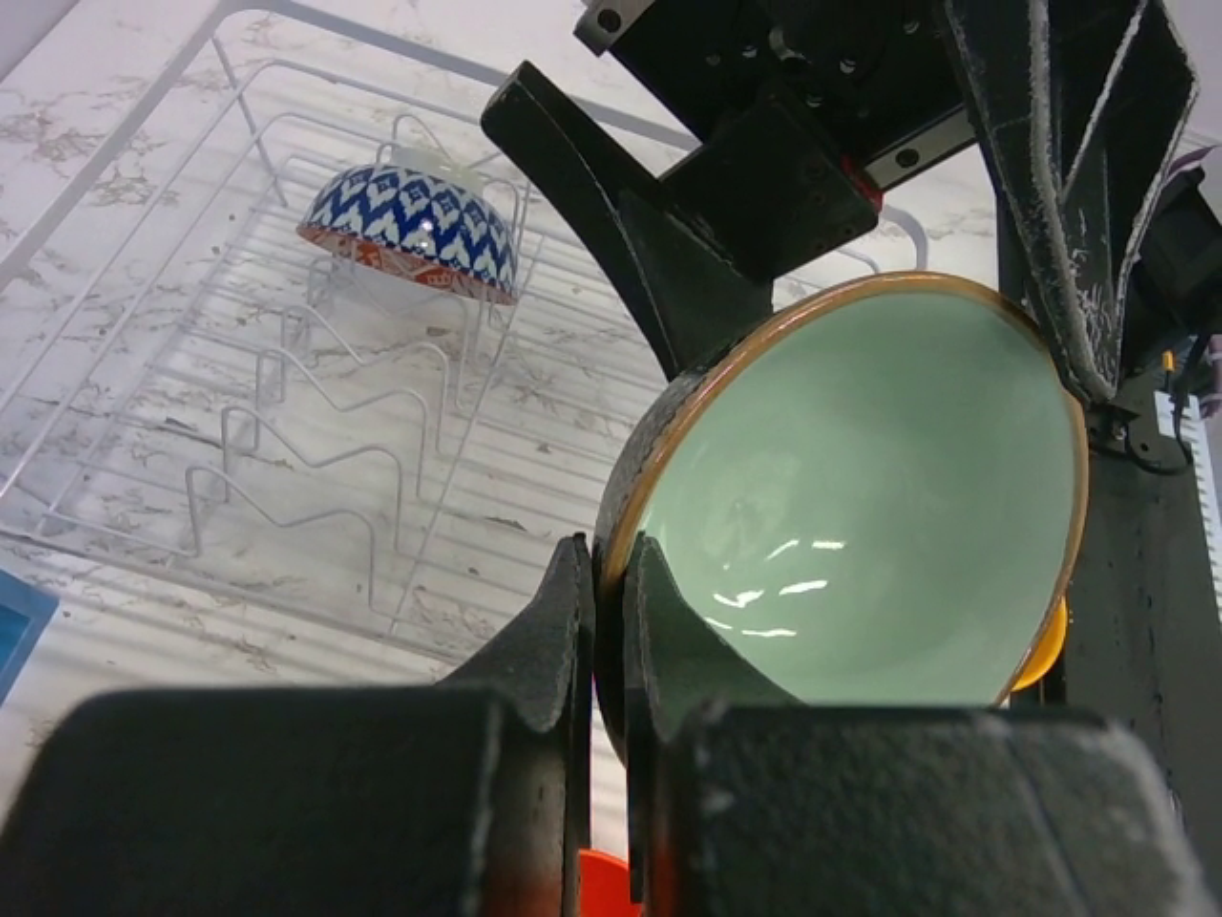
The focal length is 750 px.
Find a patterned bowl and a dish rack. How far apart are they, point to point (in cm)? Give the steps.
Patterned bowl: at (405, 220), depth ≈ 34.2 cm
Dish rack: at (249, 419), depth ≈ 41.3 cm
Gap across the image ≈ 13.9 cm
Depth gap = 41.3 − 34.2 = 7.1 cm
Straight-line distance = √(gap across the image² + depth gap²) = √(13.9² + 7.1²) = 15.6 cm
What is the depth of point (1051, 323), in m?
0.133
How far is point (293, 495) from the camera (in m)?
0.400
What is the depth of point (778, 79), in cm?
18.9
